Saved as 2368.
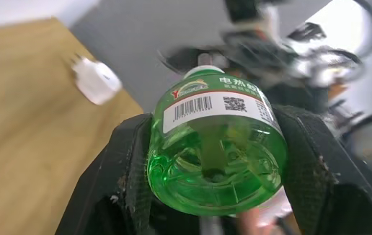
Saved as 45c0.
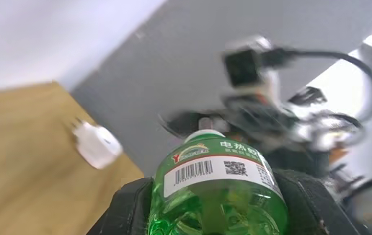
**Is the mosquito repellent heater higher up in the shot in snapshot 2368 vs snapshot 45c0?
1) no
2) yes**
2

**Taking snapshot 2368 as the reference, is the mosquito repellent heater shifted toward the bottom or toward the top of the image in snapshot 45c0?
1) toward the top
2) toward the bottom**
2

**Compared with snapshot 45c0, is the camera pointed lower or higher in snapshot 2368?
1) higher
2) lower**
2

